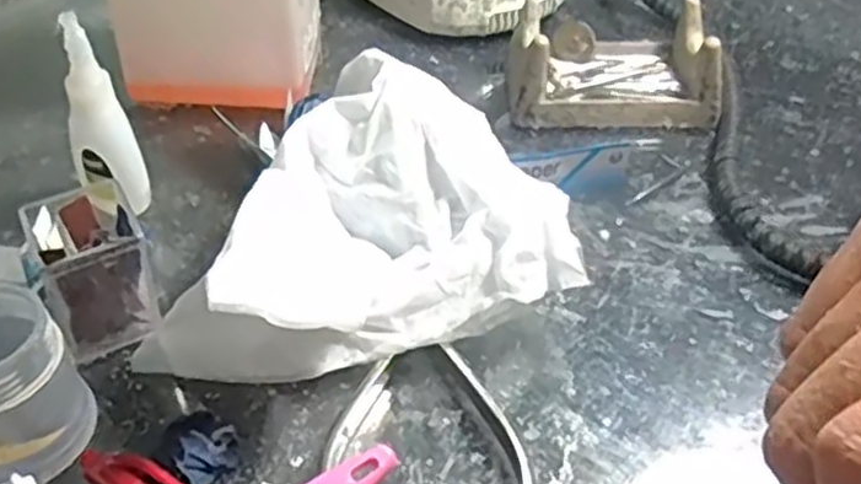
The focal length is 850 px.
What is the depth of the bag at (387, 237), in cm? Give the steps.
Edges: (132, 359), (580, 242)
Actual size ≈ 17.4 cm
Size in pixels = √((580 − 132)² + (359 − 242)²) = 463 px
Depth = focal length × actual size ÷ size in pixels = 850 × 17.4 ÷ 463 = 31.9 cm
